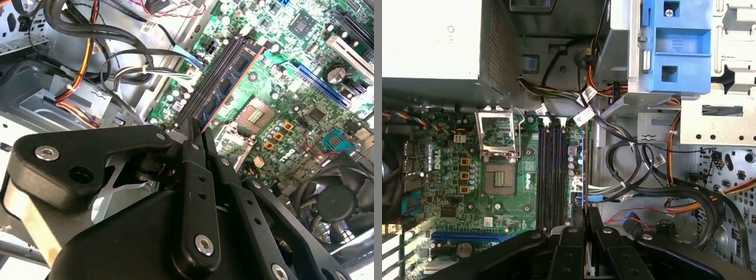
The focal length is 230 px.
**depth of the point at (403, 120)
Use a full sentence.**
From the lens, the point at (403, 120) is about 11.0 inches away.

**From the camera, how far is the processor socket @ (502, 176)? Use a full sentence.**
The processor socket @ (502, 176) has a depth from the camera of 12.1 inches.

**How far away from the viewer does the point at (553, 76) sit? Use a full sentence.**
The point at (553, 76) appears at a camera distance of 12.5 inches.

**Relative to the camera, is the point at (675, 119) nearer than the point at (401, 32)?**
No.

**How far is the point at (524, 31) from me, looking through this camera? Use a full sentence.**
From where the picture was taken, the point at (524, 31) is about 11.8 inches away.

**Compute the depth of the point at (484, 235) in camera coordinates. Use a full sentence.**
Measured from the camera, the point at (484, 235) is 12.0 inches away.

**Range to the point at (548, 181)? Use a full sentence.**
The point at (548, 181) appears at a camera distance of 11.9 inches.

**What's the straight distance from the point at (524, 31) over to the processor socket @ (502, 176)? Use a full sentence.**
The Euclidean distance from the point at (524, 31) to the processor socket @ (502, 176) measures 7.5 inches.

